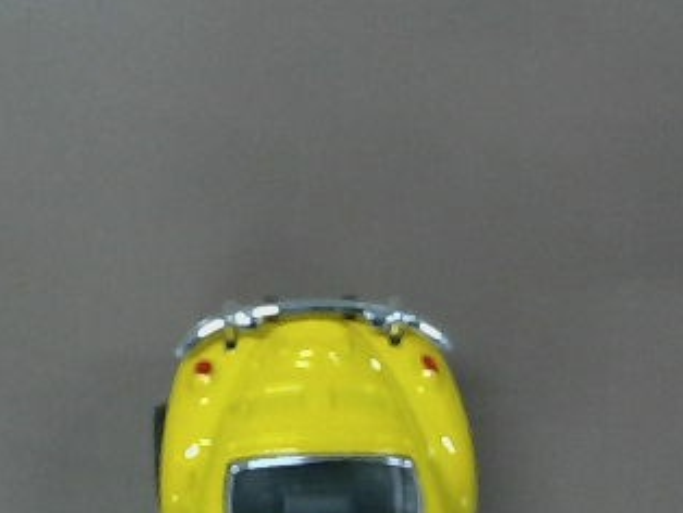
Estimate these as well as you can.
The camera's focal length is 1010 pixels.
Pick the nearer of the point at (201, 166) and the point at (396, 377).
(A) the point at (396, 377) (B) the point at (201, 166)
A
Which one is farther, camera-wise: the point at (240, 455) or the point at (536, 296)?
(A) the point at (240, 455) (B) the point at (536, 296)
B
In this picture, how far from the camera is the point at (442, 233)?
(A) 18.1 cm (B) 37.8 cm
A
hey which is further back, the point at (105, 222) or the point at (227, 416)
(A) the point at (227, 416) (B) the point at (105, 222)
B
